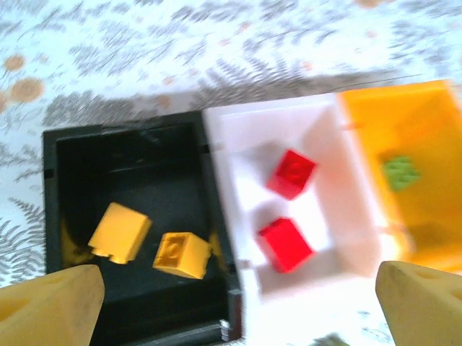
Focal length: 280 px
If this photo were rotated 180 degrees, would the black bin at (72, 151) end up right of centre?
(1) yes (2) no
1
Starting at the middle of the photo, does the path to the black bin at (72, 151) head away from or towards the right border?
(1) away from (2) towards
1
